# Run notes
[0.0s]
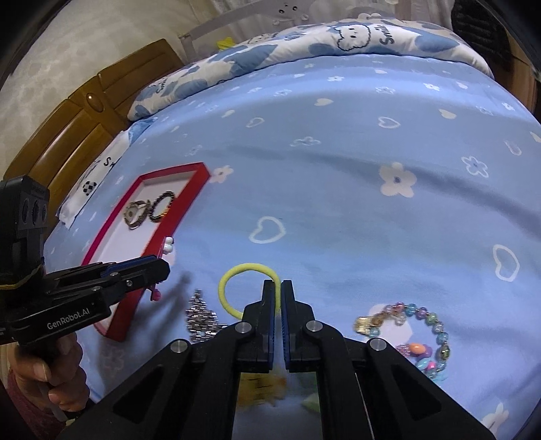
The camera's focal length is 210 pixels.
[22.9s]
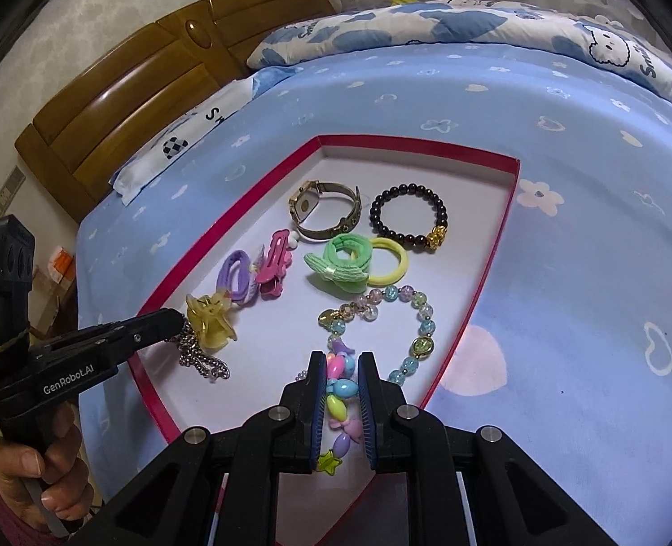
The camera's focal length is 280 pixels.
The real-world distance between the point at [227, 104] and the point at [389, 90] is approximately 555 millimeters.
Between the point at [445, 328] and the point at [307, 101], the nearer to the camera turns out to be the point at [445, 328].
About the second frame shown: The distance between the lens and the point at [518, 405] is 100 millimeters.
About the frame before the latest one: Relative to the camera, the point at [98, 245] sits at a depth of 306 millimeters.
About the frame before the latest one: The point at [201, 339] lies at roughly 161 millimeters from the camera.
